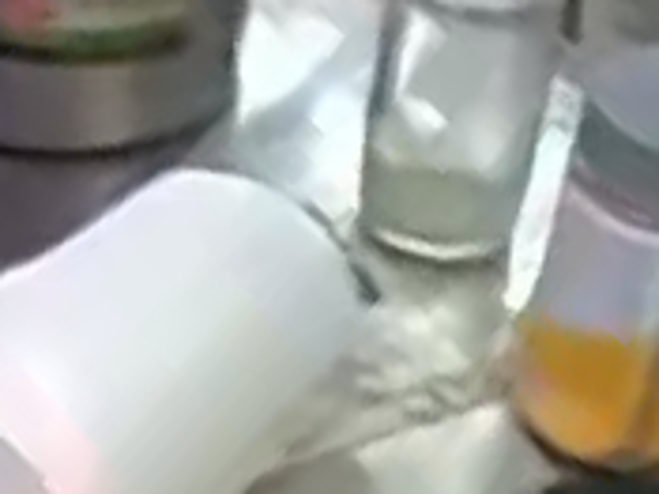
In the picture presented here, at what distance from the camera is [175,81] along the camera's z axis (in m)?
0.729

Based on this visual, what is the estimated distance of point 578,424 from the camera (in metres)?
0.593

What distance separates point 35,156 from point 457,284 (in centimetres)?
14.7

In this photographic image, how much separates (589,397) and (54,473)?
15.7 cm

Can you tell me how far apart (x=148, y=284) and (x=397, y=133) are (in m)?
0.177

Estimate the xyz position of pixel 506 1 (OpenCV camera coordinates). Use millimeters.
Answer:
(51, -71, 631)

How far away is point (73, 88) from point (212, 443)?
0.205 metres

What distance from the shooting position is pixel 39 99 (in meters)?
0.708

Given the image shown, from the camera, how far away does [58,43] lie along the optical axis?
67.8 cm

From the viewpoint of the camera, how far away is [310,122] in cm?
75.2

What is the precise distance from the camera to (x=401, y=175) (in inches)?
26.96

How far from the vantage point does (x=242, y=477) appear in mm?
565

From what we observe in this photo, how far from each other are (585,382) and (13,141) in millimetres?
225

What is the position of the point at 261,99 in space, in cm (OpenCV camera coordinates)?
(-2.3, -5.1, 74.4)

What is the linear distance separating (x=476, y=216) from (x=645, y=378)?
4.85 inches

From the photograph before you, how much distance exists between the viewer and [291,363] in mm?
557

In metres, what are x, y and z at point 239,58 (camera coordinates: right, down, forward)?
(-0.031, -0.065, 0.735)

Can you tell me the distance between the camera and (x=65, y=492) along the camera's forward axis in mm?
507
